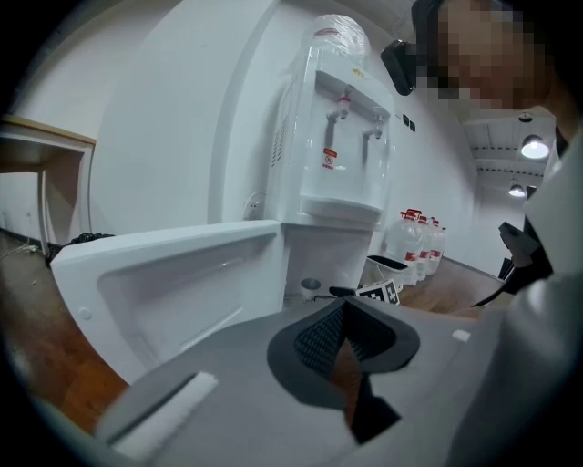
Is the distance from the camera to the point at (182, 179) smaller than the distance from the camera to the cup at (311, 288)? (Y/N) Y
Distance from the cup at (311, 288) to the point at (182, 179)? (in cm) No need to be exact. 54 centimeters
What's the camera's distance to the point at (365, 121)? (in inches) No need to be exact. 12 inches
